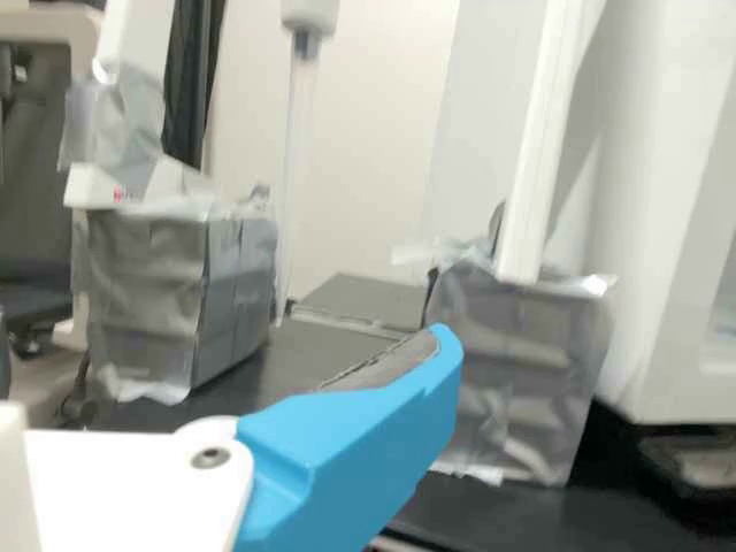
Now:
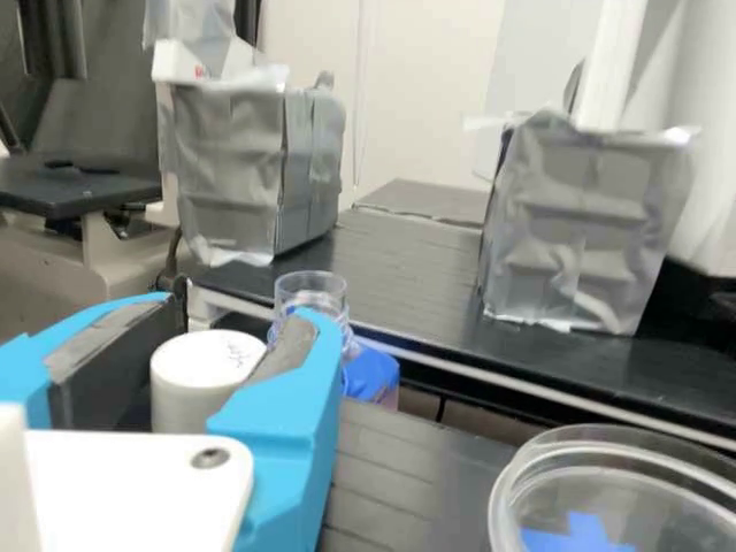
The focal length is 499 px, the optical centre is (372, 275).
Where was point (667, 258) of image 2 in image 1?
[595, 399]
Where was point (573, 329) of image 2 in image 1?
[504, 480]
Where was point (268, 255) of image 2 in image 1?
[184, 389]
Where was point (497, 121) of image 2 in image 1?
[425, 254]
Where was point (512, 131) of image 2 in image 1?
[437, 272]
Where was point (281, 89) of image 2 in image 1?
[204, 217]
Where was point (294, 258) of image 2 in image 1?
[215, 389]
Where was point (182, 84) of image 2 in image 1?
[97, 209]
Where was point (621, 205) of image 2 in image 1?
[545, 352]
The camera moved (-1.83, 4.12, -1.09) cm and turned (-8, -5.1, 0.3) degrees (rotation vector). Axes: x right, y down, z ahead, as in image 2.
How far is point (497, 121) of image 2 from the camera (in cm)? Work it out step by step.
Same point in image 1: (425, 254)
Lens distortion: small
Without the rotation = (425, 254) rotated by (8, 5.1, -0.3) degrees = (471, 182)
Shift in y = 182 - 121 = 61 px
Pixels from centre = 182 - 275 = -93 px
Depth = (focal length · move down - pixels from centre · move ahead) / shift = (499 · 4.12 - (-93) · (-1.09)) / 61 = (2055.88 - 101.37) / 61 = 1954.51 / 61 = 32.0 cm
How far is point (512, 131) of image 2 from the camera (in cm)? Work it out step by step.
Same point in image 1: (437, 272)
Lens distortion: small
Without the rotation = (437, 272) rotated by (8, 5.1, -0.3) degrees = (484, 201)
Shift in y = 201 - 131 = 70 px
Pixels from centre = 201 - 275 = -74 px
Depth = (focal length · move down - pixels from centre · move ahead) / shift = (499 · 4.12 - (-74) · (-1.09)) / 70 = (2055.88 - 80.66) / 70 = 1975.22 / 70 = 28.2 cm
